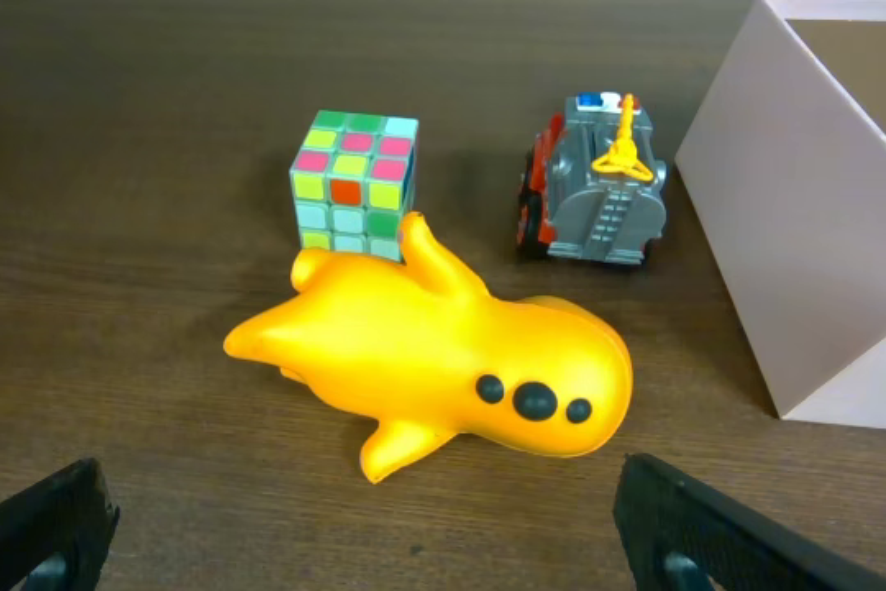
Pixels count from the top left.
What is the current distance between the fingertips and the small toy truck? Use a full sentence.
The distance separating the small toy truck from the fingertips is 186 millimetres.
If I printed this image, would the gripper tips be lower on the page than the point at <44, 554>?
No.
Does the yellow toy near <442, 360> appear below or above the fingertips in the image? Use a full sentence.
The yellow toy near <442, 360> appears above the fingertips in the image.
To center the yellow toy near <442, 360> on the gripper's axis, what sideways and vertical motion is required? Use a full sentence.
Aligning the claw with the yellow toy near <442, 360> in gripper coordinates takes 26 millimetres right and 30 millimetres down.
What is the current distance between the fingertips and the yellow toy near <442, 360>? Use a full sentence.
The distance separating the yellow toy near <442, 360> from the fingertips is 96 millimetres.
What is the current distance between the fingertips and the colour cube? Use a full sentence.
The distance separating the colour cube from the fingertips is 192 millimetres.
